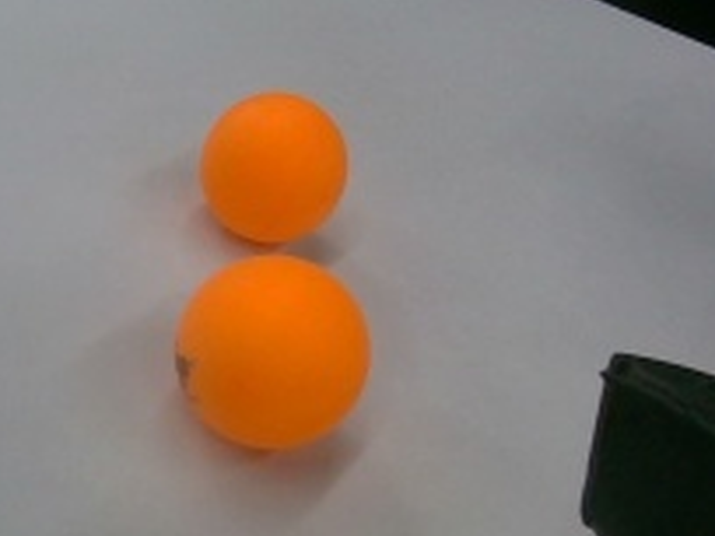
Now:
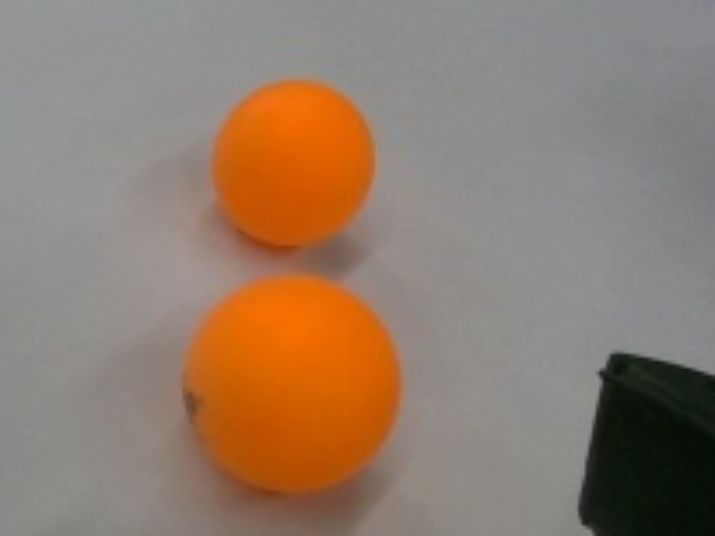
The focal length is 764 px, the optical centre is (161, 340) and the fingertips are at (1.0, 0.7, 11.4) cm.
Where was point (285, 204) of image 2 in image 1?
[267, 202]
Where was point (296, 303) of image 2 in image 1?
[279, 280]
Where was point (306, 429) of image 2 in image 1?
[287, 386]
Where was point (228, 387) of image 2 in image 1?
[217, 352]
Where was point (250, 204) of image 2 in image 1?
[235, 204]
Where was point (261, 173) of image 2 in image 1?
[244, 176]
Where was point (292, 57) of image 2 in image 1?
[273, 80]
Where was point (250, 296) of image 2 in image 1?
[238, 274]
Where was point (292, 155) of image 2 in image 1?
[273, 158]
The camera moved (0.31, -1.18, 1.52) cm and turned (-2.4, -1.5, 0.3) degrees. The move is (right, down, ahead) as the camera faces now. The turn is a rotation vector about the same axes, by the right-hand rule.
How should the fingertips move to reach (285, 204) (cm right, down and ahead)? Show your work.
Match in image 1: (267, 202)
Lens distortion: small
With the camera's turn undone = (267, 202) rotated by (2.4, 1.5, -0.3) degrees = (288, 167)
Disparity in y = 167 − 204 = -37 px
Pixels from centre = 167 − 340 = -173 px
Depth = (focal length × move down − pixels from centre × move ahead) / disparity = (764 × (-1.18) − (-173) × 1.52) / (-37) = (-901.52 − (-262.96)) / (-37) = -638.56 / (-37) = 17.3 cm
Right of the camera = (x − centre x) × depth / focal length = (285 − 161) × 17.3 / 764 = 2.8 cm
Down from the camera = (y − centre y) × depth / focal length = (204 − 340) × 17.3 / 764 = -3.1 cm
From the fingertips = (right, down, depth) − fingertips = (2.8, -3.1, 17.3) − (1.0, 0.7, 11.4) = (1.8, -3.8, 5.9) cm
Between the fingers? no
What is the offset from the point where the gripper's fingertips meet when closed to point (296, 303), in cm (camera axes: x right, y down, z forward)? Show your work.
Match in image 1: (279, 280)
Lens distortion: small
With the camera's turn undone = (279, 280) rotated by (2.4, 1.5, -0.3) degrees = (300, 247)
Disparity in y = 247 − 303 = -56 px
Pixels from centre = 247 − 340 = -93 px
Depth = (focal length × move down − pixels from centre × move ahead) / disparity = (764 × (-1.18) − (-93) × 1.52) / (-56) = (-901.52 − (-141.36)) / (-56) = -760.16 / (-56) = 13.6 cm
Right of the camera = (x − centre x) × depth / focal length = (296 − 161) × 13.6 / 764 = 2.4 cm
Down from the camera = (y − centre y) × depth / focal length = (303 − 340) × 13.6 / 764 = -0.7 cm
From the fingertips = (right, down, depth) − fingertips = (2.4, -0.7, 13.6) − (1.0, 0.7, 11.4) = (1.4, -1.4, 2.2) cm
Between the fingers? no
